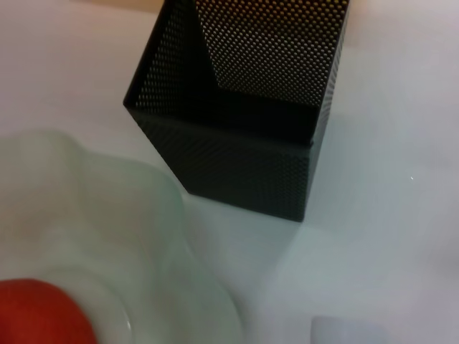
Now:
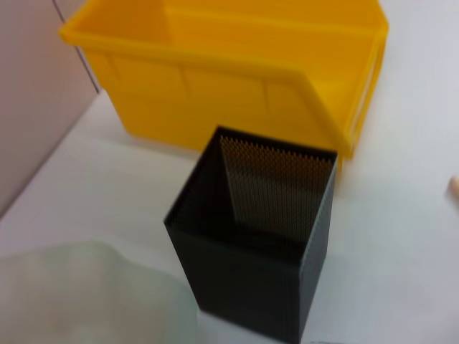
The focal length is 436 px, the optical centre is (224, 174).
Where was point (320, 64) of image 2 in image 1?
out of view
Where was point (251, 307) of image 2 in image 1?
[247, 191]
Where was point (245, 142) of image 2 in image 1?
out of view
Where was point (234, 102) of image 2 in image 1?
out of view
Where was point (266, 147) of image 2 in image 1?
out of view
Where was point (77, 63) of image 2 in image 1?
out of view
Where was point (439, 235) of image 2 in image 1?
out of view
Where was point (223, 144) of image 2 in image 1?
out of view
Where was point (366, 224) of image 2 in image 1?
[375, 78]
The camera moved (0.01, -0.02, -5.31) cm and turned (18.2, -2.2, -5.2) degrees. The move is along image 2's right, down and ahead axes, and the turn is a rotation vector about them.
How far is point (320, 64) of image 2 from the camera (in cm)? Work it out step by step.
In image 1: out of view, so can't triangulate
Depth ~ 40.7 cm
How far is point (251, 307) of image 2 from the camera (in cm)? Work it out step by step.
In image 1: (247, 191)
Lens distortion: small
With the camera's turn undone = (247, 191) rotated by (-18.2, 2.2, 5.2) degrees = (258, 340)
Parallax in y = 340 - 307 = 33 px
Pixels from centre = 340 - 174 = 166 px
Depth = (focal length * move down - pixels from centre * move ahead) / parallax = (436 * (-0.02) - 166 * (-5.31)) / 33 = (-8.72 - (-881.46)) / 33 = 872.74 / 33 = 26.4 cm
